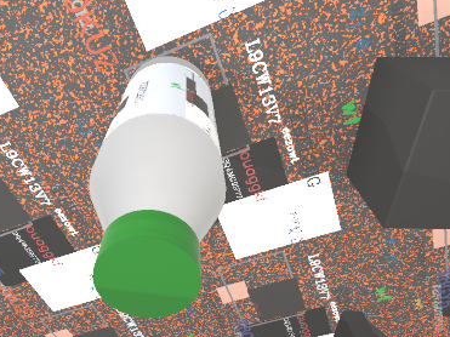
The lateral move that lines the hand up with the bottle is 0.6 cm right.
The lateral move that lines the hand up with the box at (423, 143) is 12.6 cm right.
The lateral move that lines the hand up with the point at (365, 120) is 12.3 cm right.
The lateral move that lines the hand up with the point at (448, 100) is 12.9 cm right.
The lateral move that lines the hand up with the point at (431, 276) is 21.2 cm right.
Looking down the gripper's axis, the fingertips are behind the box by 10.3 cm.
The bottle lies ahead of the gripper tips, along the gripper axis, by 3.8 cm.
